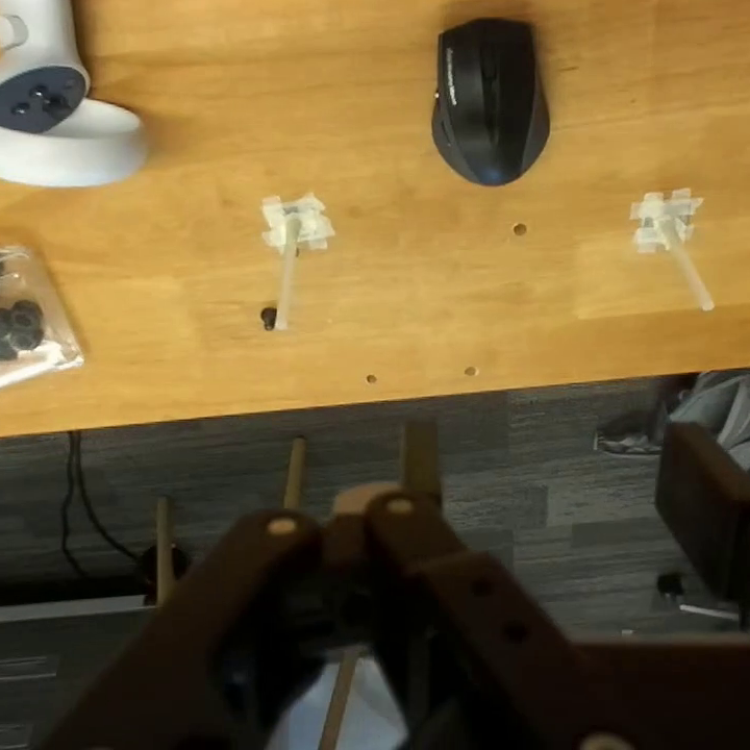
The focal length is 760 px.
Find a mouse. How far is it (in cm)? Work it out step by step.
Location: (491, 107)
Edge pixels: (435, 102), (546, 102)
Span in the image = 546 - 435 = 111 px
Physical span ~ 6.6 cm
Distance from the camera = focal length * physical span / span in the image = 760 * 6.6 / 111 = 45.2 cm
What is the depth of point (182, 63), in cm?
44.9
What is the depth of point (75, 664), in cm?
166.5
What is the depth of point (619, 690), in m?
0.09
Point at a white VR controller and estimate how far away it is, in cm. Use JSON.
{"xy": [93, 144], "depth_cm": 40.0}
